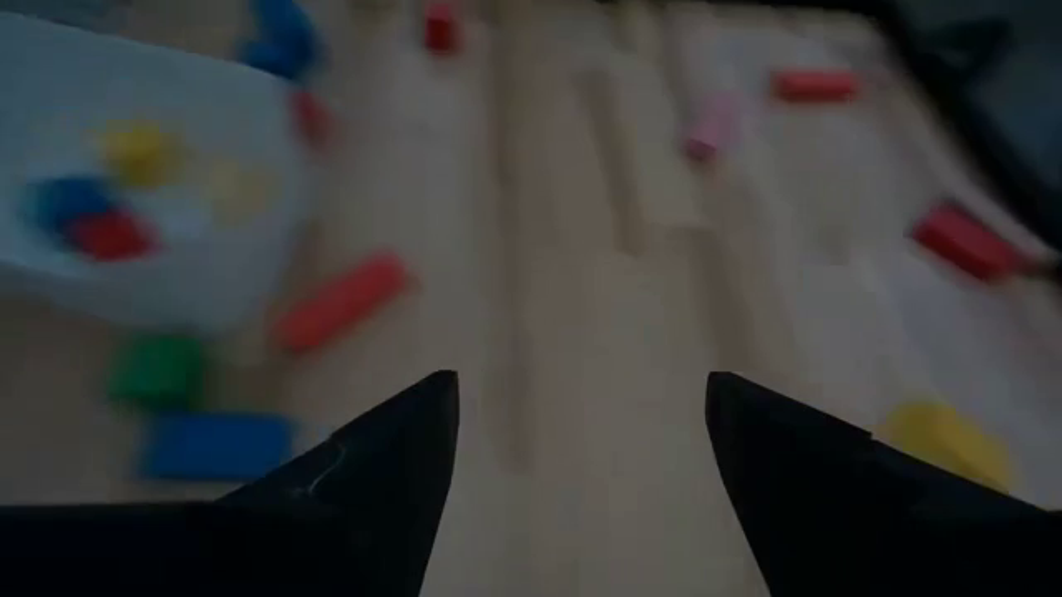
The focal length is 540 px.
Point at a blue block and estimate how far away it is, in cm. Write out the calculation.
Pixel: (208, 446)
Endpoints: (146, 446), (291, 446)
Apparent size = 291 − 146 = 145 px
Real size ≈ 6.4 cm
Distance = focal length × real size ÷ apparent size = 540 × 6.4 ÷ 145 = 23.8 cm
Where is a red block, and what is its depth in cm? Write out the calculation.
Pixel: (370, 284)
Endpoints: (280, 342), (402, 265)
Apparent size = √((402 − 280)² + (342 − 265)²) = 144 px
Real size ≈ 7.8 cm
Distance = focal length × real size ÷ apparent size = 540 × 7.8 ÷ 144 = 29.2 cm
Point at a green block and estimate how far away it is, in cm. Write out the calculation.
Pixel: (160, 375)
Endpoints: (158, 335), (158, 410)
Apparent size = 410 − 335 = 75 px
Real size ≈ 3.6 cm
Distance = focal length × real size ÷ apparent size = 540 × 3.6 ÷ 75 = 25.9 cm
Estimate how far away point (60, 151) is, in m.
0.342
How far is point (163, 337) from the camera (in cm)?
25.9
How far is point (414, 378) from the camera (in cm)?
29.3
